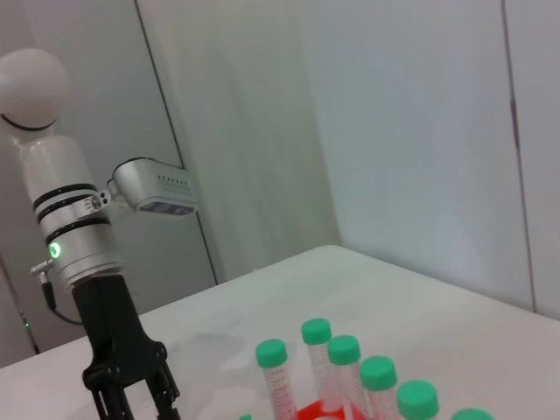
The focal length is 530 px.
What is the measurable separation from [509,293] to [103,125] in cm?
159.5

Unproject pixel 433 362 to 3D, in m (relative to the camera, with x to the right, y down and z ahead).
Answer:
(0.146, 0.149, 0.527)

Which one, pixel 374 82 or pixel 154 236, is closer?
pixel 374 82

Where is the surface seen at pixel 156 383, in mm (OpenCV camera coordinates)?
(-112, 149, 463)

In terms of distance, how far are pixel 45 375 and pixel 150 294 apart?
1.38m

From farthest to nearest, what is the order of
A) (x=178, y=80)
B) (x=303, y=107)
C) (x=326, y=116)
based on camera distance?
(x=178, y=80), (x=303, y=107), (x=326, y=116)

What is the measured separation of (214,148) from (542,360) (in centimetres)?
134.2

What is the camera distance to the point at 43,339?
1.89m

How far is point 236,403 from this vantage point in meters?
0.53

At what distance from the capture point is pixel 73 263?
441 mm

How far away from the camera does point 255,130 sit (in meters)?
1.43

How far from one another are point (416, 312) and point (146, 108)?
60.16 inches

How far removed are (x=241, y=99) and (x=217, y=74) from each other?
0.452 ft

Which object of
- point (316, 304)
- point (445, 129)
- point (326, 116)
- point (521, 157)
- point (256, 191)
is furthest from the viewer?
point (256, 191)

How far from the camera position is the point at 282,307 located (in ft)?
2.36

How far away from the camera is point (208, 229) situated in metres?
2.02

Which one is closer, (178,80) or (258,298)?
(258,298)

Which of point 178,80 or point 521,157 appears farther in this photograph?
point 178,80

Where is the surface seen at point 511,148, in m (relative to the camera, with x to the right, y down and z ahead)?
(0.227, -0.064, 0.538)

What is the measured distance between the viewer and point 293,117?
1.24 meters

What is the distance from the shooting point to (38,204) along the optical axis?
45.8 centimetres

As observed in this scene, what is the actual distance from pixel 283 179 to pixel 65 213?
95.0 centimetres

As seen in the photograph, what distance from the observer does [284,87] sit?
1236mm
